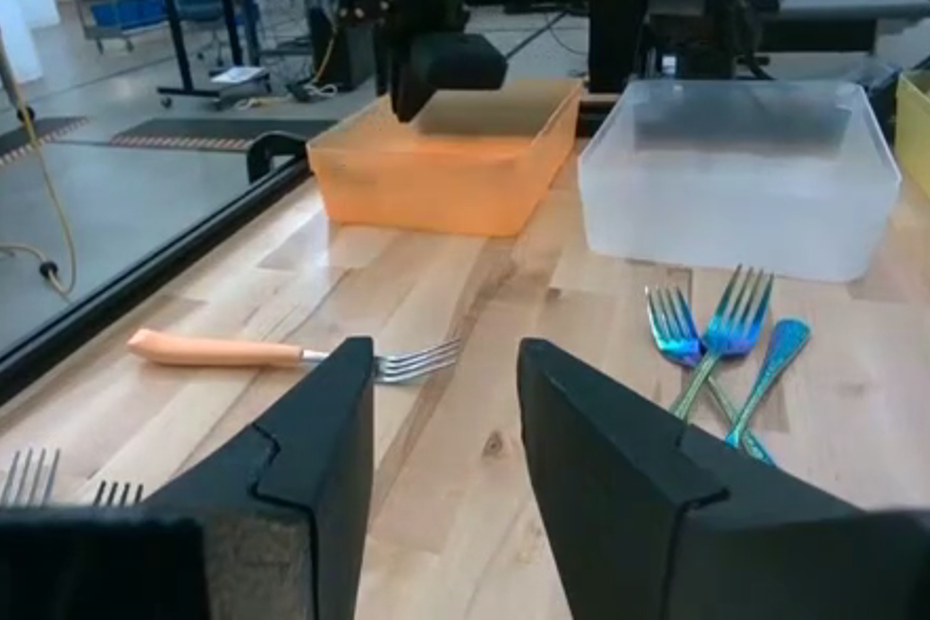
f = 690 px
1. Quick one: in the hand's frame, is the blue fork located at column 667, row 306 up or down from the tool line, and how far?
The TCP, moving up or down in gripper coordinates to center on the blue fork located at column 667, row 306, needs to go 120 mm down.
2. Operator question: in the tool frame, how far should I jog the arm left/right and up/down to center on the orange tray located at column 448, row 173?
Go 35 mm to the right and 69 mm down.
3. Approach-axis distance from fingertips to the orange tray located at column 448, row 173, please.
Looks like 405 mm.
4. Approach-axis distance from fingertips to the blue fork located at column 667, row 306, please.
Looks like 281 mm.
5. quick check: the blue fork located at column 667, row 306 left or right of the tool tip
Right.
